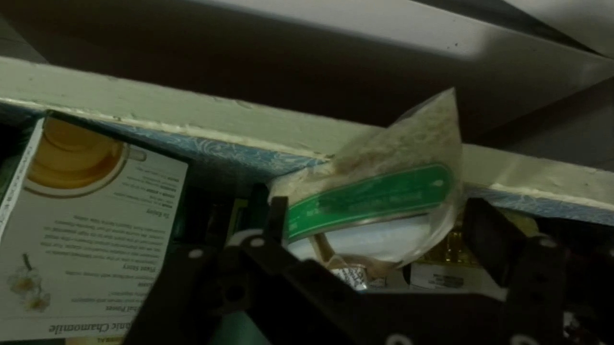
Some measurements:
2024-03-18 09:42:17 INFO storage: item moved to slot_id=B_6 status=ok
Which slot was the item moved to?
The item was moved to slot B_6.
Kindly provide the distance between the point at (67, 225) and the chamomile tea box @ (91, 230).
1.1 centimetres
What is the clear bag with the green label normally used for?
Holding and storing food
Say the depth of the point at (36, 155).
16.5 centimetres
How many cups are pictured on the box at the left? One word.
One
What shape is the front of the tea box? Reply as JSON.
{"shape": "rectangle"}
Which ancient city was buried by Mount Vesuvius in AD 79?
Pompeii was buried by the eruption of Mount Vesuvius in AD 79.
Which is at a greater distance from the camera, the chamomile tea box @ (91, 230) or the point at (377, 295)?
the chamomile tea box @ (91, 230)
